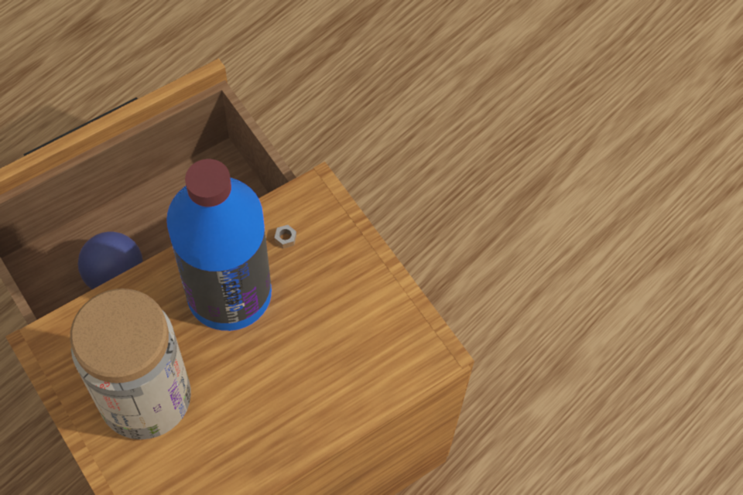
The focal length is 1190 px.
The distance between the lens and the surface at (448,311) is 122 cm.
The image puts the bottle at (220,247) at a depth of 83 cm.
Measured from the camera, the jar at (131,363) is 79 cm away.
